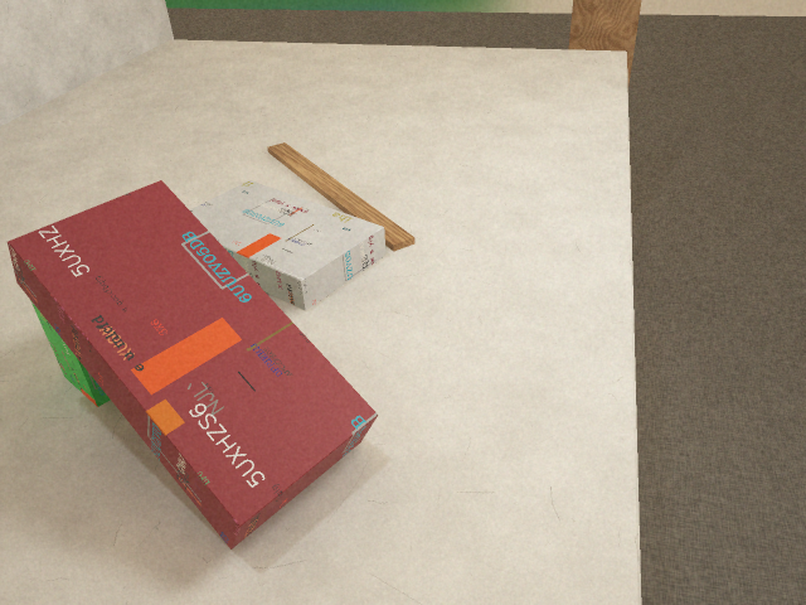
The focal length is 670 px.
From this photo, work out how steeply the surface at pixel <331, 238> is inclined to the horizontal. 0 degrees
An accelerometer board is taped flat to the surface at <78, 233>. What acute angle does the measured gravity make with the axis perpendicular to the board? 27 degrees
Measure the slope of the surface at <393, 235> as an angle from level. 1 degree
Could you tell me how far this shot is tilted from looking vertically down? 55 degrees
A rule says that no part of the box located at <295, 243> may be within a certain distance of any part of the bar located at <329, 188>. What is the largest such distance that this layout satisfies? 0.009 meters
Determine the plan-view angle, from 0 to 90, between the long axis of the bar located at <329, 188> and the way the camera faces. 31 degrees
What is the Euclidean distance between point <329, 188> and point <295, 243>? 0.156 meters
